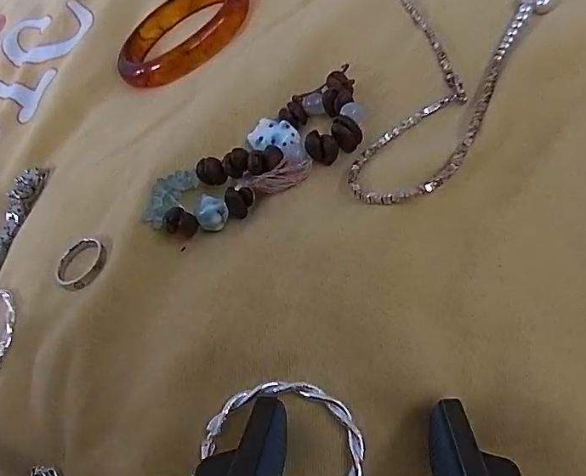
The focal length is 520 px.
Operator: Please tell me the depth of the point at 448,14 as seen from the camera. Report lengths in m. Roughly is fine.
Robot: 0.19m
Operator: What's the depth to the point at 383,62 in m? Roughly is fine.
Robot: 0.18m
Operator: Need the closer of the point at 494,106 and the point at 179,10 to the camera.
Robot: the point at 494,106
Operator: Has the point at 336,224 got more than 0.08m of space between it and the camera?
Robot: yep
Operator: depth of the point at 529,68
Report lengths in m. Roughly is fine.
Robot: 0.16m
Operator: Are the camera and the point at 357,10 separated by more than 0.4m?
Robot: nope
